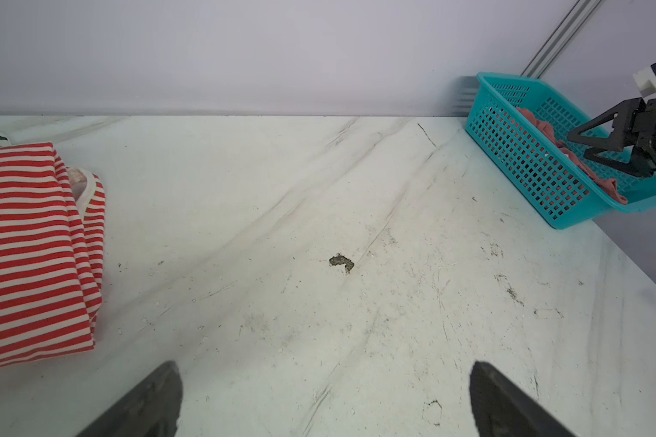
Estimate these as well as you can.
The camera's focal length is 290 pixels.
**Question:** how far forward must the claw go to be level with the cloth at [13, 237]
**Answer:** roughly 129mm

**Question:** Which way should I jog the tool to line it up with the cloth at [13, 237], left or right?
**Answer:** left

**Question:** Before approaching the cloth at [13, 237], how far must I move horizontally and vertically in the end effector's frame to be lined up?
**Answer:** 238mm left; 24mm down

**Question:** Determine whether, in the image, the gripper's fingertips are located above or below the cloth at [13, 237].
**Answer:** below

